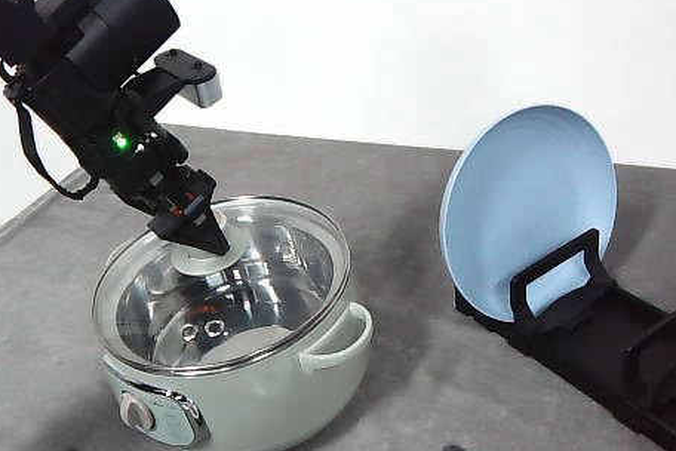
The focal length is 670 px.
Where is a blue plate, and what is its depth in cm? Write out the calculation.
Location: (532, 184)
Opposite edges: (446, 263), (605, 148)
Size in pixels = sqrt((605 - 446)^2 + (263 - 148)^2) = 196 px
Physical size: about 19.1 cm
Depth = focal length * physical size / size in pixels = 670 * 19.1 / 196 = 65.3 cm
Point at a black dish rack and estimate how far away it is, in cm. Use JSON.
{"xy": [638, 356], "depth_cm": 53.8}
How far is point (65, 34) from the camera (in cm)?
42.8
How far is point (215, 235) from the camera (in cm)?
56.4
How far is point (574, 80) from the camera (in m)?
0.793
